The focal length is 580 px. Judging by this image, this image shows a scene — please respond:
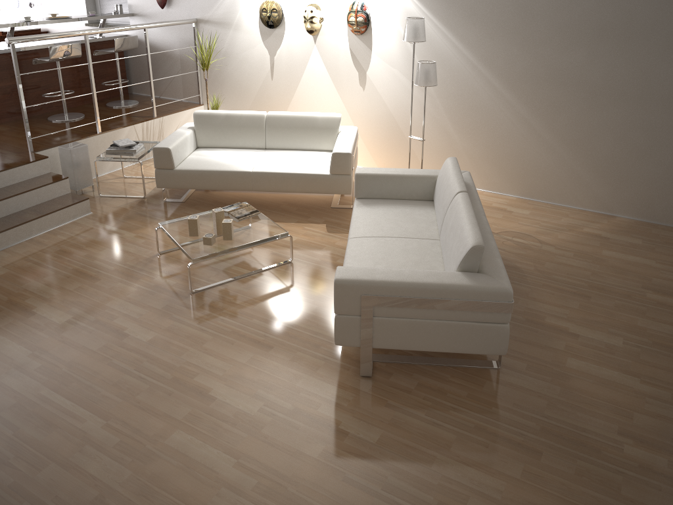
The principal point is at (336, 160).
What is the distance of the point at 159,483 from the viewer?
2.44 m

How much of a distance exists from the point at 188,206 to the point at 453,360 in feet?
9.79

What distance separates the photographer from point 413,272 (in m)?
2.98

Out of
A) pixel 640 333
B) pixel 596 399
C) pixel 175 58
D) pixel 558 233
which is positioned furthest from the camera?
pixel 175 58

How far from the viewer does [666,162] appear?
4.75m

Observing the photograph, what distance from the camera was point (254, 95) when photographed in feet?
22.2

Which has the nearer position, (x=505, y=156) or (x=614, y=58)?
(x=614, y=58)

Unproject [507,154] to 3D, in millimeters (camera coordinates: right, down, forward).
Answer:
(1604, -58, 5412)

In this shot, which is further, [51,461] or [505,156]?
[505,156]

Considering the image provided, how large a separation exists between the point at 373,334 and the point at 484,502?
0.90 meters

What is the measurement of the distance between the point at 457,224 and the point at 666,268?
196 centimetres

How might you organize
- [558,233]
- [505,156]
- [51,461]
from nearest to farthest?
[51,461]
[558,233]
[505,156]

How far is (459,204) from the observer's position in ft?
11.4

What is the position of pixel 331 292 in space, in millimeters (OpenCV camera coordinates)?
(-33, 892, 3874)

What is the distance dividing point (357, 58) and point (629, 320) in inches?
138

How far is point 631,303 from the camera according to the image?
3.74m

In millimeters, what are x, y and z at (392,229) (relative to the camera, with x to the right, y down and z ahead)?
(379, 464, 3884)

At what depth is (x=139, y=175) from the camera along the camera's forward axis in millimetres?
6059

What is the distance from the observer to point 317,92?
6308mm

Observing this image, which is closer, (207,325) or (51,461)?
(51,461)

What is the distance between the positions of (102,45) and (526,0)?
5.18 m

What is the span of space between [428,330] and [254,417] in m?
0.96

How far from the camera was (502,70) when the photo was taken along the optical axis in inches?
205
